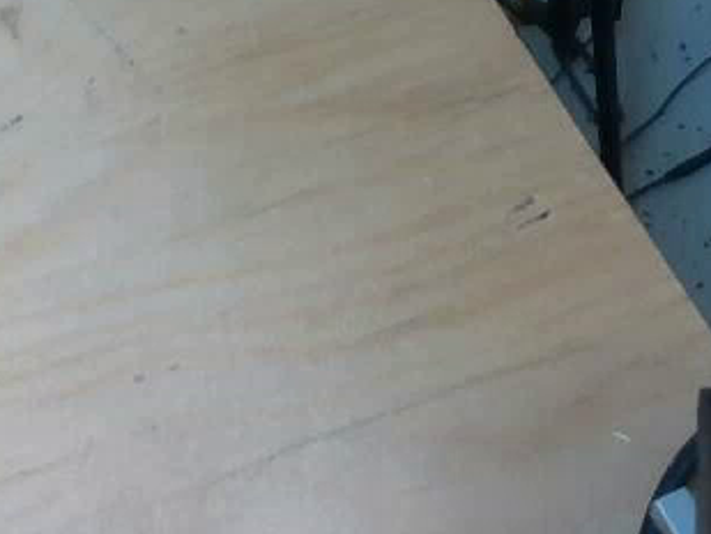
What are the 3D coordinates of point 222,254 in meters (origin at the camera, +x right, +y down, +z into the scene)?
(-0.031, -0.003, 0.326)

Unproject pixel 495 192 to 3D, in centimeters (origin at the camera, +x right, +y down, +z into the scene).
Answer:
(3.2, -1.7, 32.7)

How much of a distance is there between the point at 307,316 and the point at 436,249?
0.033 metres

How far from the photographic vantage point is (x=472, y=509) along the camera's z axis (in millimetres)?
290

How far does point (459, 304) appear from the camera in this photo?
31.3 centimetres

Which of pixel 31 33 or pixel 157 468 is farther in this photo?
pixel 31 33

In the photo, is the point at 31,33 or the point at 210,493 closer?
the point at 210,493

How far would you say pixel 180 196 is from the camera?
335 millimetres

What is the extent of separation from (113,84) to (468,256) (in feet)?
0.340

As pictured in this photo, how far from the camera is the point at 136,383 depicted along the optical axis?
31.1cm

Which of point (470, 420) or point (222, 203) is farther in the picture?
point (222, 203)

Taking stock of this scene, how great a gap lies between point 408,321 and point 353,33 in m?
0.083

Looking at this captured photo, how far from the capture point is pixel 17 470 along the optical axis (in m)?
0.304

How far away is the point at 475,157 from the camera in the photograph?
33.2cm

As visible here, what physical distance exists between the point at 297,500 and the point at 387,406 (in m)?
0.028

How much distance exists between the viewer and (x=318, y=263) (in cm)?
32.2

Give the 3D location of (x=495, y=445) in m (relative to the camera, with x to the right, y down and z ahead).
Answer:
(0.029, 0.037, 0.296)

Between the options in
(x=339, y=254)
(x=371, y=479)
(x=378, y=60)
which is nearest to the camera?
(x=371, y=479)

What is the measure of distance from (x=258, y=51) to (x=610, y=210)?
0.098m

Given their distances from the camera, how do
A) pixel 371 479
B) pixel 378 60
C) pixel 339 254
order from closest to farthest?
1. pixel 371 479
2. pixel 339 254
3. pixel 378 60

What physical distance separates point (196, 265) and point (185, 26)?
0.238 feet

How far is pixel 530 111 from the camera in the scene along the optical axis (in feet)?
1.107

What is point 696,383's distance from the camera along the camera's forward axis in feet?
0.979
